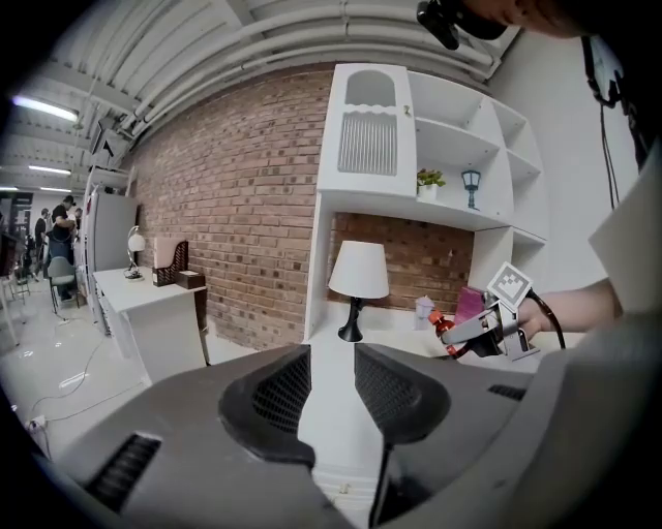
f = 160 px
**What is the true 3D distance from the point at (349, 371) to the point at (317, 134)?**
approx. 109.9 centimetres

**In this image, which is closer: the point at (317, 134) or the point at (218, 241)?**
the point at (317, 134)

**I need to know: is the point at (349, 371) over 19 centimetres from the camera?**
yes

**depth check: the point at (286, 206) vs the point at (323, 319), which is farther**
the point at (286, 206)

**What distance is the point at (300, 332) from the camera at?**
approx. 85.2 centimetres

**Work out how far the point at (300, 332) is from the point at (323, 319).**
approx. 26.0 centimetres

